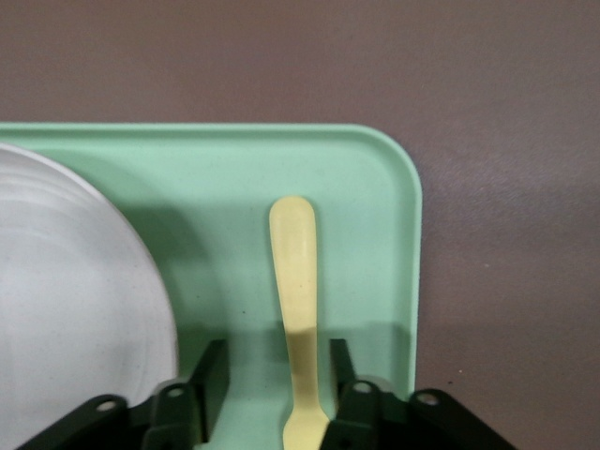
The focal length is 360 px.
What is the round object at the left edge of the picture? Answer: A pale grey plate
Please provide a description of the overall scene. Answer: A light green tray with rounded corners rests on a plain brown surface, holding part of a pale round plate and a yellow utensil. Two black gripper fingers extend into view from the bottom edge, on either side of the utensil.
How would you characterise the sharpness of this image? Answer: The image is slightly soft and grainy, although the main shapes remain clear.
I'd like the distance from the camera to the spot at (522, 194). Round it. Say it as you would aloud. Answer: eighteen centimetres
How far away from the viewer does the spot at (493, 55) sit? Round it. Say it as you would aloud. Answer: seventeen centimetres
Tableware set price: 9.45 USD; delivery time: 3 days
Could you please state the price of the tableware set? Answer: The price of the tableware set is 9.45 USD.
